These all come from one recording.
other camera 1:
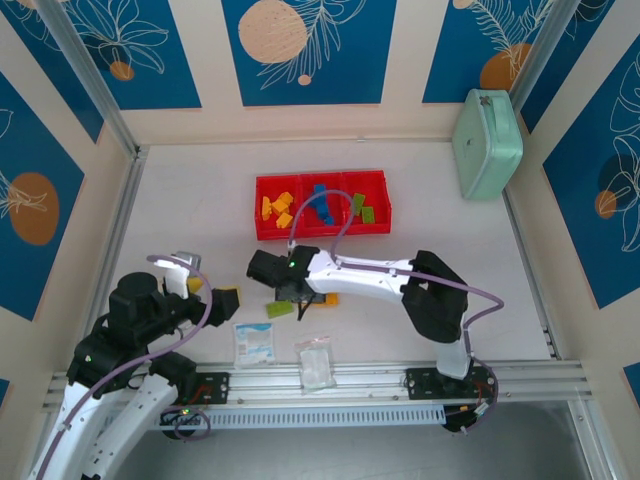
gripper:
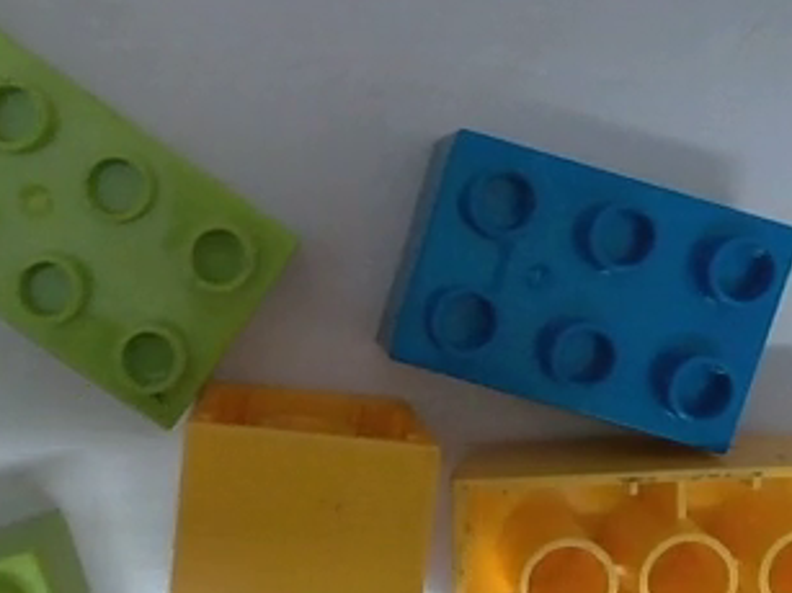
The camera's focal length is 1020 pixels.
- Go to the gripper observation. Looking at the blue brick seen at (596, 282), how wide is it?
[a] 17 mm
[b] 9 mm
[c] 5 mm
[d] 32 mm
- d
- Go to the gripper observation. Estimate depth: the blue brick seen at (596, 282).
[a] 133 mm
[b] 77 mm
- a
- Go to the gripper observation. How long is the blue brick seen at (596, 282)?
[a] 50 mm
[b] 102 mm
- a
